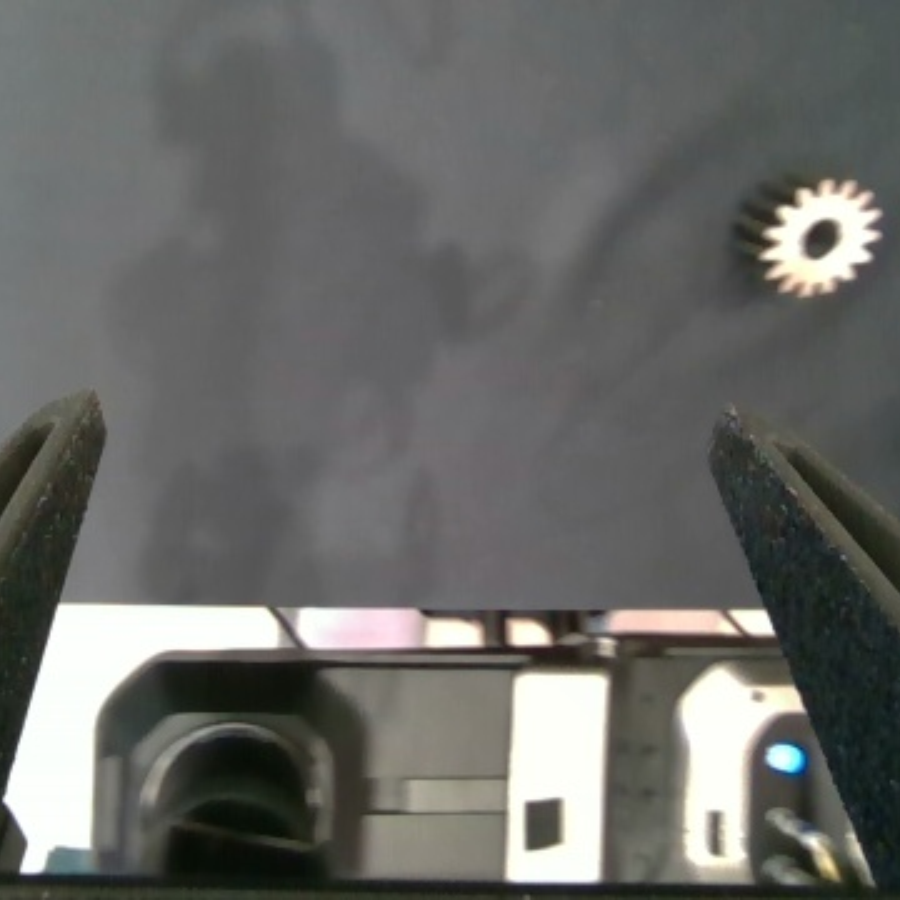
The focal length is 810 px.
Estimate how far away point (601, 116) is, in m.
0.289
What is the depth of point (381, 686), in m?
0.440
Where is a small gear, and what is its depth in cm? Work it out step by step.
Pixel: (808, 236)
Edge pixels: (804, 185), (822, 293)
Size in pixels = √((822 - 804)² + (293 - 185)²) = 109 px
Physical size ≈ 4.1 cm
Depth = focal length · physical size / size in pixels = 810 · 4.1 / 109 = 30.5 cm
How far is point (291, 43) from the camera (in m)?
0.272
